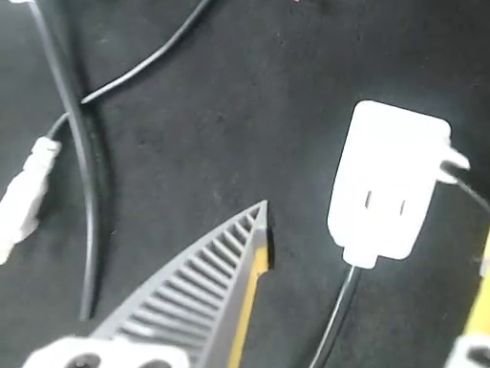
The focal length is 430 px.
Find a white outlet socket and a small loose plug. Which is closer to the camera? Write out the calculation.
White outlet socket: pixel (386, 183), depth ≈ 14.0 cm
Small loose plug: pixel (20, 201), depth ≈ 16.4 cm
Compare the depths: 14.0 < 16.4
Closer: white outlet socket
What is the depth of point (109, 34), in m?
0.170
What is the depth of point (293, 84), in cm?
16.4
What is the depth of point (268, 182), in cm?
16.7
